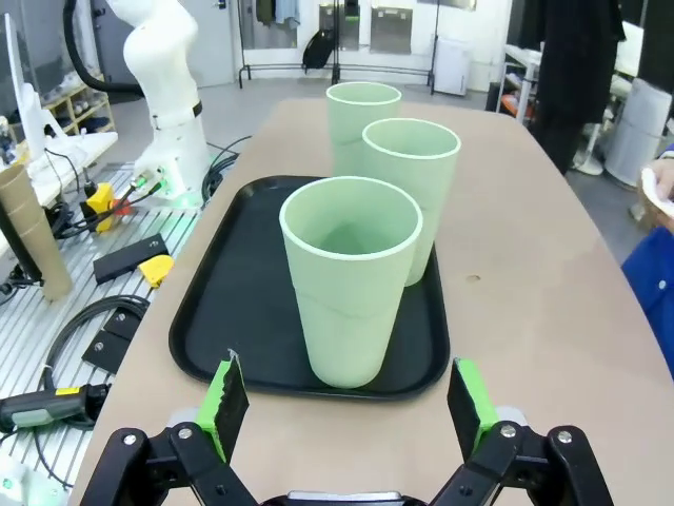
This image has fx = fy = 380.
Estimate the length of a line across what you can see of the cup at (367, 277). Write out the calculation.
Actual size ~ 7.2 cm
Opposite edges: (296, 292), (409, 269)
Size in the image = sqrt((409 - 296)**2 + (292 - 269)**2) = 115 px
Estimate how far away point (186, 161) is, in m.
0.744
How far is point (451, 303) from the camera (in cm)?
38.9
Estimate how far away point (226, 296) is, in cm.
38.7
